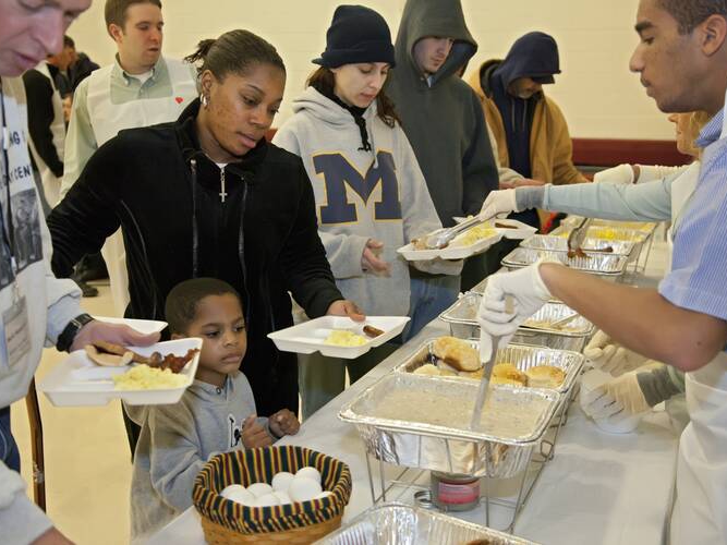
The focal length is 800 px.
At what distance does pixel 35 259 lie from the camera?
1052 millimetres

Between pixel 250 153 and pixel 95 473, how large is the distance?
1.58m

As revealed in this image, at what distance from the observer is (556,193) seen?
7.02 ft

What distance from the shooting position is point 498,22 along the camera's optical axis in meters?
5.26

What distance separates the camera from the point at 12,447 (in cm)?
110

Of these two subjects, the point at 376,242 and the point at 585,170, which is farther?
the point at 585,170

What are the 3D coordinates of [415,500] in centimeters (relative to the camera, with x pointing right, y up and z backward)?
(8, -35, -123)

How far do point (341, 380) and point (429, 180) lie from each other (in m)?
0.82

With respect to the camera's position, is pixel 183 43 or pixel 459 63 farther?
pixel 183 43

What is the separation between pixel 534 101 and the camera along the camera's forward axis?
3.57 metres

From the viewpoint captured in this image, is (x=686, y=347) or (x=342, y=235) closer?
(x=686, y=347)

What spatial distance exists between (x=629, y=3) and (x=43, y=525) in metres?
4.94

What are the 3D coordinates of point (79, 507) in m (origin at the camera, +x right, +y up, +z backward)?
(-0.90, -0.74, -2.53)

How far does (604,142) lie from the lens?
5155mm

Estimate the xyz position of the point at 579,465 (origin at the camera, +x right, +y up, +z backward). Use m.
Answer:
(0.37, -0.33, -1.35)

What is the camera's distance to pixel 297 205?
1792 millimetres

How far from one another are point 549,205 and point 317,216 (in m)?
0.63

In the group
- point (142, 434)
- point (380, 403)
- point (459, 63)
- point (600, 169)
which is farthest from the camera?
point (600, 169)

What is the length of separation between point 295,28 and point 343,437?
471 cm

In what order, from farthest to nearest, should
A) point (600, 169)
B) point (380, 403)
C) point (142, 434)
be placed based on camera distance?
point (600, 169)
point (142, 434)
point (380, 403)

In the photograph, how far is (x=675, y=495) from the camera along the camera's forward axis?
1.34 metres

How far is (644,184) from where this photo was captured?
6.80 feet

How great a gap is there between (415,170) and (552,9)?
10.6 ft
